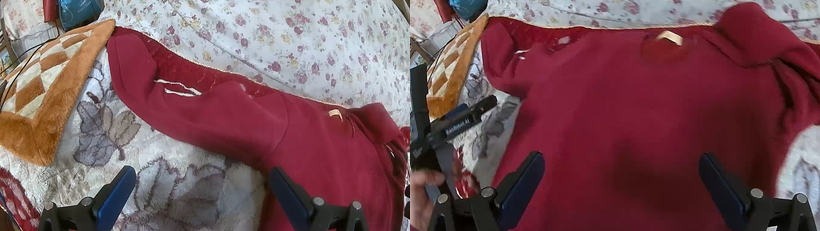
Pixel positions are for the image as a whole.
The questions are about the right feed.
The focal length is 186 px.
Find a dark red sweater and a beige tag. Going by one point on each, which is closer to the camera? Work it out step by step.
Dark red sweater: pixel (640, 108), depth ≈ 22.6 cm
Beige tag: pixel (668, 37), depth ≈ 30.6 cm
Compare the depths: 22.6 < 30.6
Closer: dark red sweater
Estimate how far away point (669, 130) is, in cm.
19.8
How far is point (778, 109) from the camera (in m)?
0.165
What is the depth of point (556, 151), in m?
0.215
